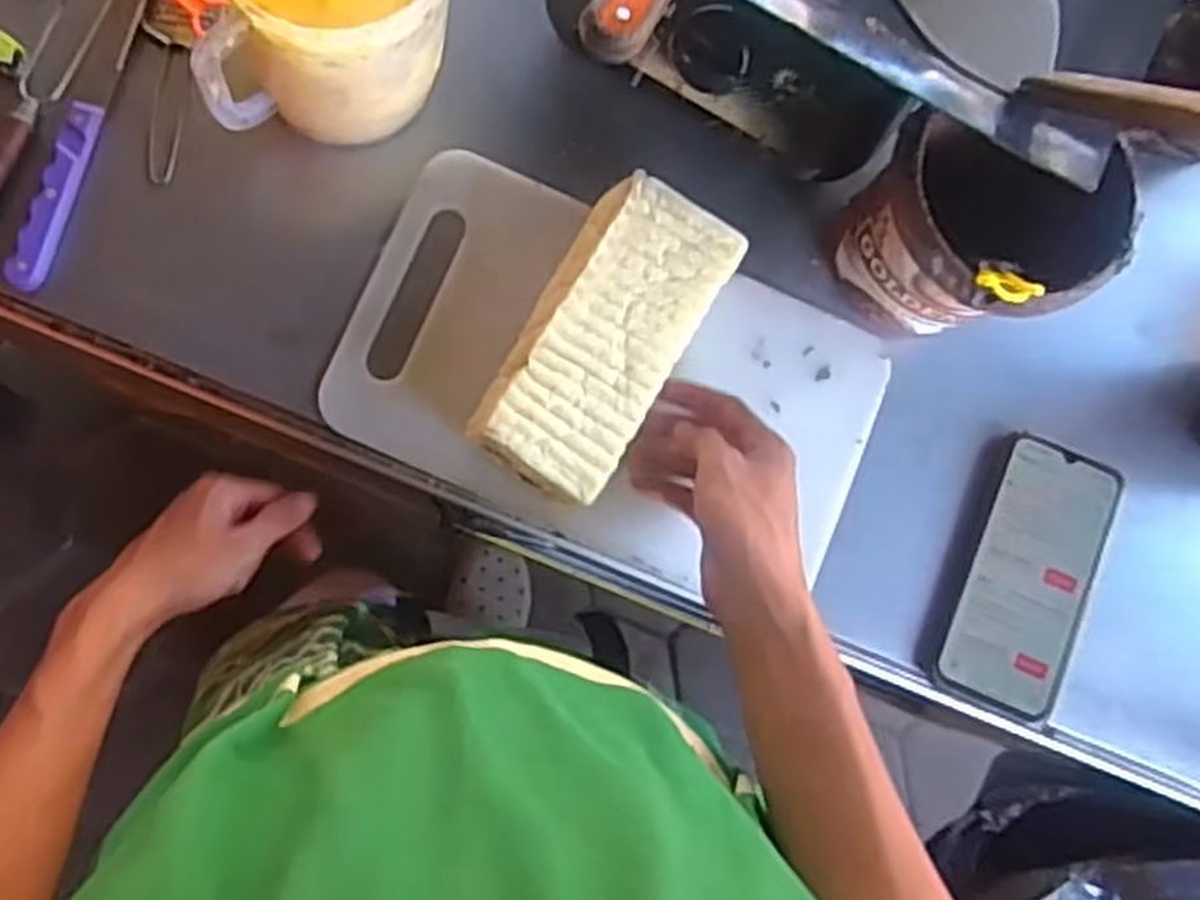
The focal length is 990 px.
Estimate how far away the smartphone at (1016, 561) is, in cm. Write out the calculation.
Edges: (1074, 452), (987, 706)
Actual size across the view: about 16.6 cm
Apparent size = sqrt((1074 - 987)^2 + (706 - 452)^2) = 268 px
Depth = focal length * actual size / apparent size = 990 * 16.6 / 268 = 61.3 cm
